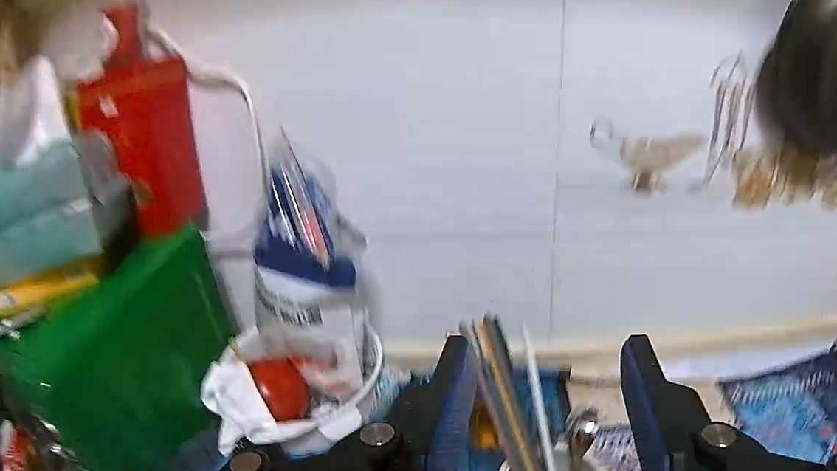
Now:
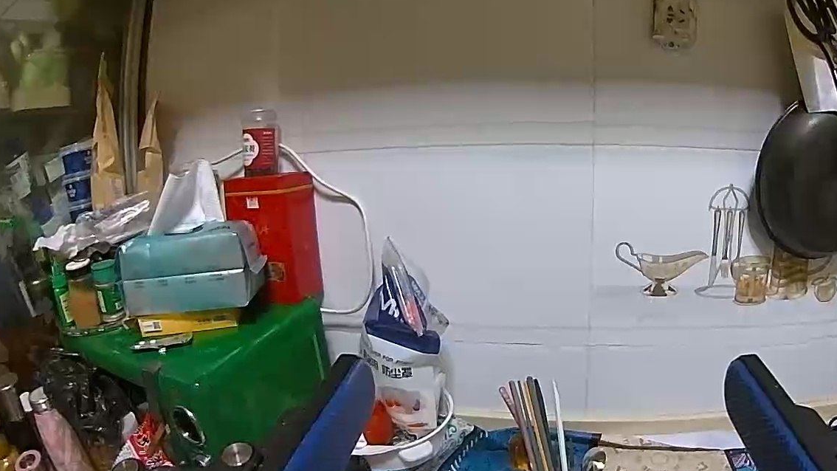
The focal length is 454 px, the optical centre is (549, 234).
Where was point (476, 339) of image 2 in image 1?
[404, 253]
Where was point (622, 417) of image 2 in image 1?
[596, 345]
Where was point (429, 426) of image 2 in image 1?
[354, 385]
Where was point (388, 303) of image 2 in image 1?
[280, 225]
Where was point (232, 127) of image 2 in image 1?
[97, 18]
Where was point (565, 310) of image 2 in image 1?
[521, 213]
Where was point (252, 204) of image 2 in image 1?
[108, 110]
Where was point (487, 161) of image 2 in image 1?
[415, 12]
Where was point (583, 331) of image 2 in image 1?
[546, 241]
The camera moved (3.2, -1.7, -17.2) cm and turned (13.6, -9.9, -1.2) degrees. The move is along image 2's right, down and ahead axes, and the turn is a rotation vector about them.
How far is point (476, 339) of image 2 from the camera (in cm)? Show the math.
Same point in image 1: (404, 253)
Lens distortion: small
Without the rotation = (404, 253) rotated by (-13.6, 9.9, 1.2) degrees = (482, 359)
Shift in y = 359 - 339 = 20 px
Pixels from centre = 359 - 234 = 125 px
Depth = (focal length * move down - pixels from centre * move ahead) / shift = (454 * (-1.7) - 125 * (-17.2)) / 20 = (-771.8 - (-2150)) / 20 = 1378.2 / 20 = 68.9 cm
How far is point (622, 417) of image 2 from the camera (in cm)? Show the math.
Same point in image 1: (596, 345)
Lens distortion: too large to triangulate
Estimated depth: about 69.5 cm
